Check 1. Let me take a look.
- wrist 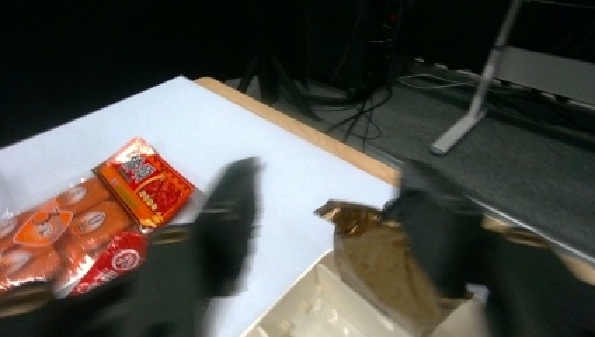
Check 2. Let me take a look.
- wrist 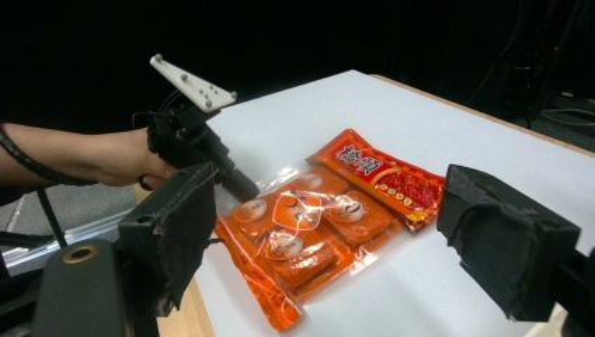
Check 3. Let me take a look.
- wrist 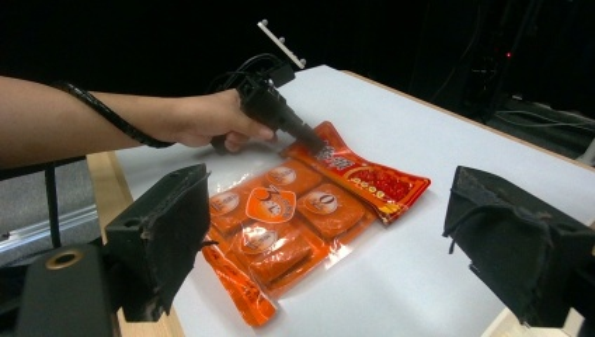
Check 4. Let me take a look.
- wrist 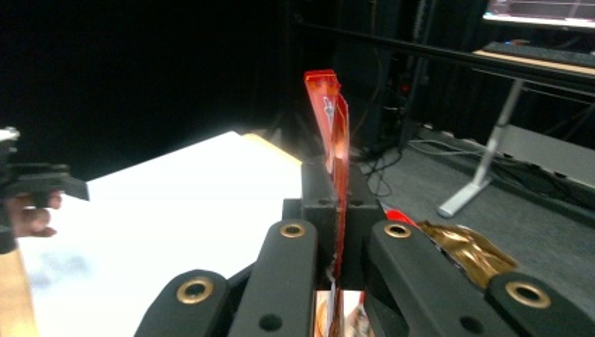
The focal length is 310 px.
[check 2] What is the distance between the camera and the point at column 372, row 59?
1.62 m

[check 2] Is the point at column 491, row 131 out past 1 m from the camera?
No

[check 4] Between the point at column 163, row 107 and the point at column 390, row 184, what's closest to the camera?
The point at column 163, row 107

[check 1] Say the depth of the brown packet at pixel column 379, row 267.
0.19 m

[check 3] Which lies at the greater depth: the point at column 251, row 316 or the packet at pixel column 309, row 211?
The packet at pixel column 309, row 211

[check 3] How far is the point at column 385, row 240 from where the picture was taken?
0.31 m

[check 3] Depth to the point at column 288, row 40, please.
1.39 m

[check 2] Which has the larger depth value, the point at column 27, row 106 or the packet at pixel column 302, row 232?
The point at column 27, row 106

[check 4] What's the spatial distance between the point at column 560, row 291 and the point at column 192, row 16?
1.83 m

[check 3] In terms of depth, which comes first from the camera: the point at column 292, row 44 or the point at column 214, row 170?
The point at column 214, row 170

